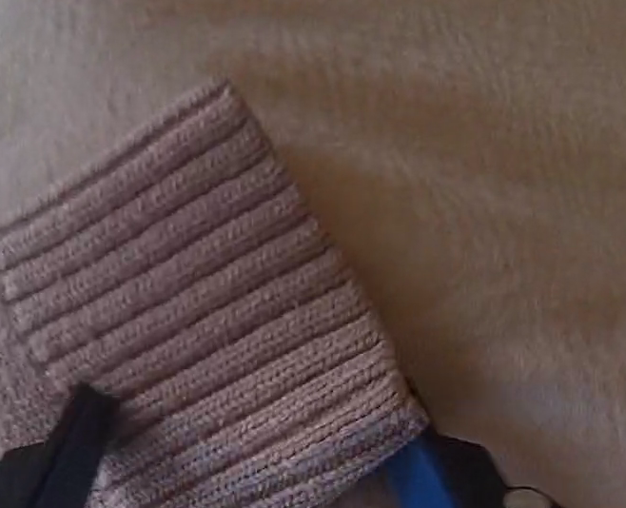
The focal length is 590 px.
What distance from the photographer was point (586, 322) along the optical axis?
0.12 m

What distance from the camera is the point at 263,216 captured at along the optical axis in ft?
0.38

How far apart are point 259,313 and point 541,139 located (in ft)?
0.27

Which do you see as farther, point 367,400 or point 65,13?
point 65,13

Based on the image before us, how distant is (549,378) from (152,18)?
0.435 ft

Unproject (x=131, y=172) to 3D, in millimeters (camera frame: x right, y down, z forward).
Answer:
(-39, -17, 120)

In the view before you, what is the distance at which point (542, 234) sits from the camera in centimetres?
12.9

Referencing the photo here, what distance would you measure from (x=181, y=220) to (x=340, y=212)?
3.5cm

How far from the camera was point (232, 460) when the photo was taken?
11.0 centimetres

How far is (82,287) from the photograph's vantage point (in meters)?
0.12

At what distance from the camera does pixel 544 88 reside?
141 mm

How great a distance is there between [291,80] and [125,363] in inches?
3.03

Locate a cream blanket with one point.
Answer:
(575, 69)

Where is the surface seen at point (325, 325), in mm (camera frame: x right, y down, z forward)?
(3, 14, 111)

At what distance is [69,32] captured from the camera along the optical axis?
143mm

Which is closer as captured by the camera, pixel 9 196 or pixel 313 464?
pixel 313 464

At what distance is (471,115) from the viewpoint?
0.14 m
